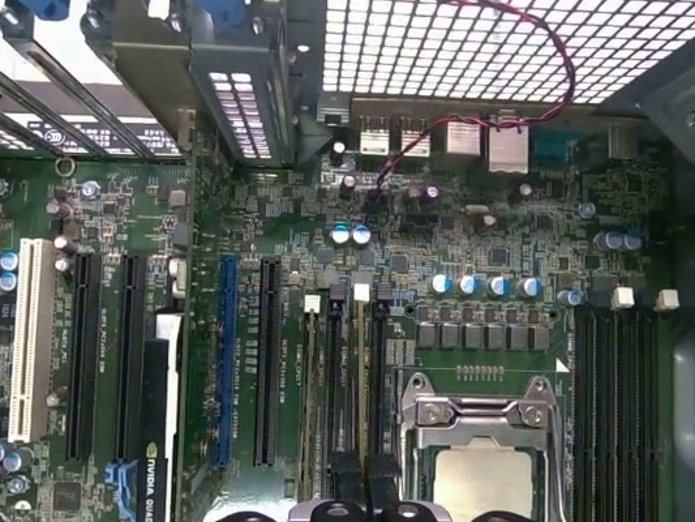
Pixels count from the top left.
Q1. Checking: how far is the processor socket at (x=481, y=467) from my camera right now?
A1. That's 224 mm.

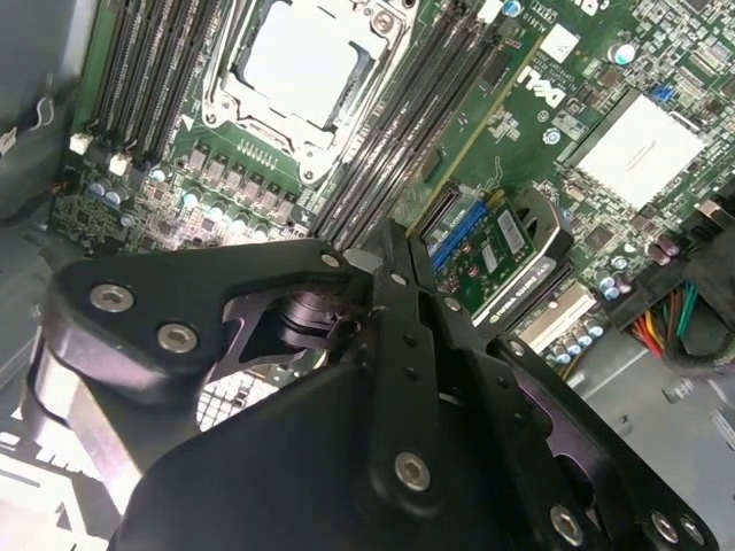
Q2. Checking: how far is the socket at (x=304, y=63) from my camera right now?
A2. That's 205 mm.

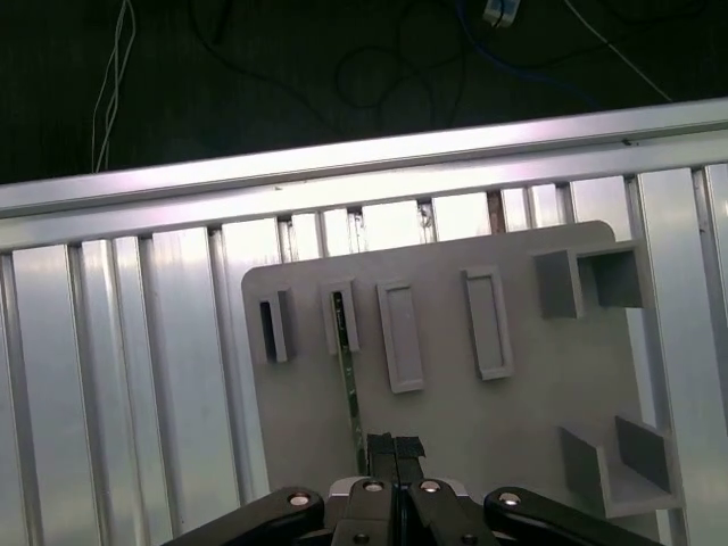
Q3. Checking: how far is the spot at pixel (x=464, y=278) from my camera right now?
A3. That's 240 mm.

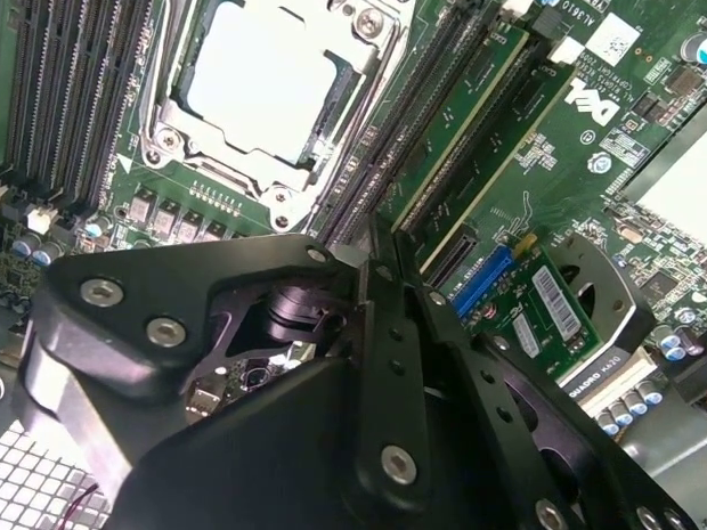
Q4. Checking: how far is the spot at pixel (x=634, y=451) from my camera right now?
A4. That's 230 mm.

